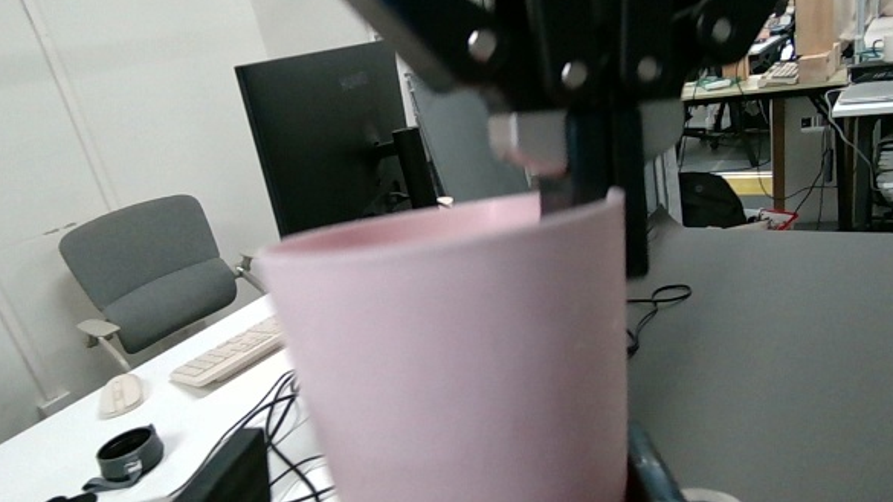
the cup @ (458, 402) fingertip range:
7.7 centimetres
